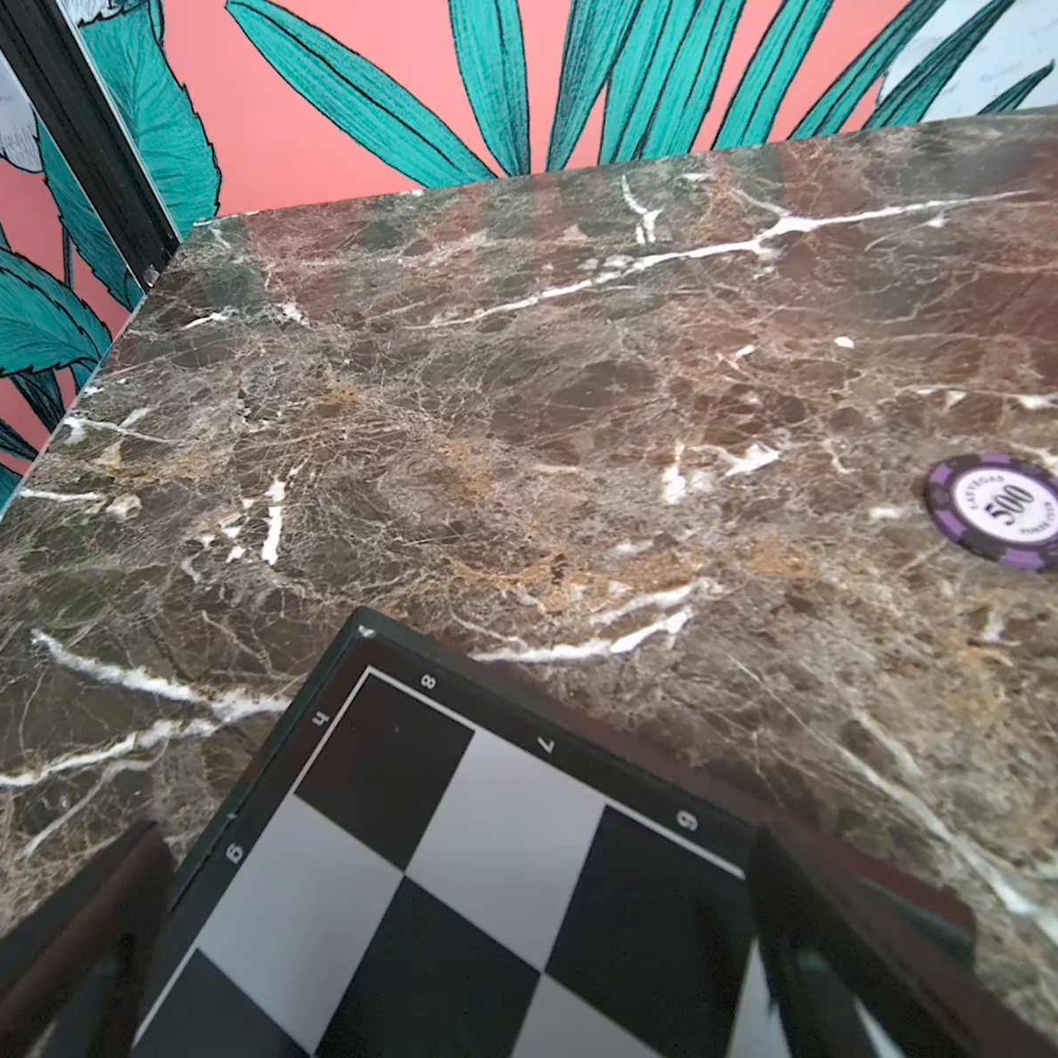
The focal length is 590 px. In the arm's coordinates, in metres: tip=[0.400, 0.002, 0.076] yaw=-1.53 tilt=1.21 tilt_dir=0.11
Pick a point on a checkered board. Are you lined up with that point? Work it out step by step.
Checkered board: at (447, 872)
Spot straight below the gripper: (481, 896)
Error right in the picture ≈ -0.008 m
Error up in the picture ≈ 0.004 m
Picture right, in the arm's axes = (cos(yaw), sin(yaw)) = (cos(-1.53), sin(-1.53)) = (0.041, -0.999)
Picture up, in the arm's axes = (-sin(yaw), cos(yaw)) = (0.999, 0.041)
Move = error right * picture right + error up * picture up = -0.008 * (0.041, -0.999) + 0.004 * (0.999, 0.041) = (0.004, 0.008) m
New position = tip + move = (0.400, 0.002) + (0.004, 0.008) = (0.404, 0.010) m
Distance to move = sqrt(0.004^2 + 0.008^2) = 0.009 m
Lined up (within 0.02 m)? 0.009 < 0.02, so yes
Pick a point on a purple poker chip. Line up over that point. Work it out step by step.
Purple poker chip: at (1012, 512)
Spot straight below the gripper: (481, 896)
Error right in the picture ≈ 0.161 m
Error up in the picture ≈ 0.093 m
Picture right, in the arm's axes = (cos(yaw), sin(yaw)) = (cos(-1.53), sin(-1.53)) = (0.041, -0.999)
Picture up, in the arm's axes = (-sin(yaw), cos(yaw)) = (0.999, 0.041)
Move = error right * picture right + error up * picture up = 0.161 * (0.041, -0.999) + 0.093 * (0.999, 0.041) = (0.100, -0.157) m
New position = tip + move = (0.400, 0.002) + (0.100, -0.157) = (0.500, -0.155) m
Distance to move = sqrt(0.100^2 + (-0.157)^2) = 0.186 m
Lined up to begin with (within 0.02 m)? 0.186 >= 0.02, so no
